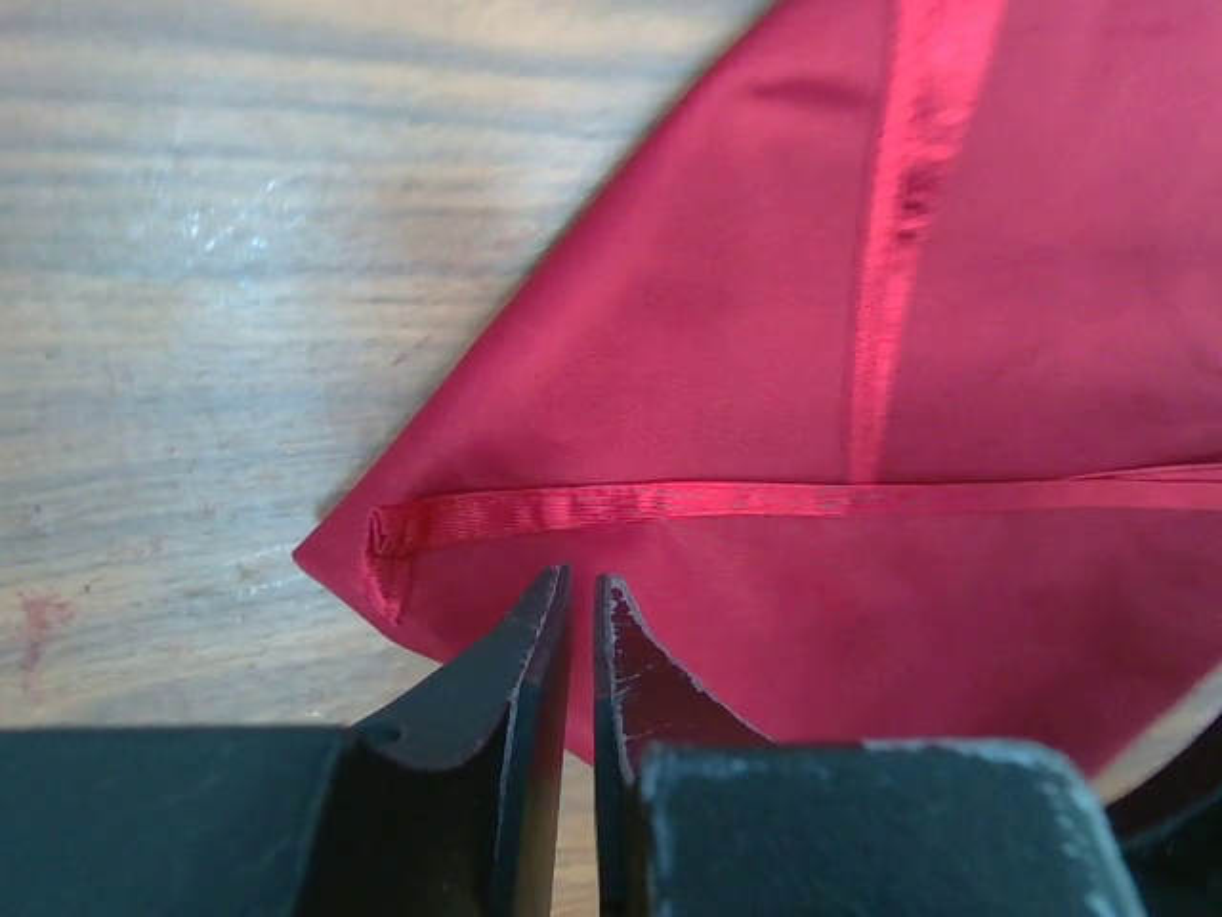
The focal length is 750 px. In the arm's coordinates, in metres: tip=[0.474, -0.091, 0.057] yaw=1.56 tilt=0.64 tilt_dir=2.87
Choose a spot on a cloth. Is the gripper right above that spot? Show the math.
Cloth: pixel (860, 377)
Spot straight below the gripper: (562, 538)
Offset right in the image ≈ 0.076 m
Offset up in the image ≈ 0.038 m
Image right, in the arm's axes = (cos(yaw), sin(yaw)) = (cos(1.56), sin(1.56)) = (0.011, 1.000)
Image up, in the arm's axes = (-sin(yaw), cos(yaw)) = (-1.000, 0.011)
Move = offset right × image right + offset up × image up = 0.076 × (0.011, 1.000) + 0.038 × (-1.000, 0.011) = (-0.037, 0.076) m
Goal = tip + move = (0.474, -0.091) + (-0.037, 0.076) = (0.437, -0.015) m
Distance to move = √((-0.037)² + 0.076²) = 0.085 m
Lined up (within 0.02 m)? 0.085 ≥ 0.02, so no
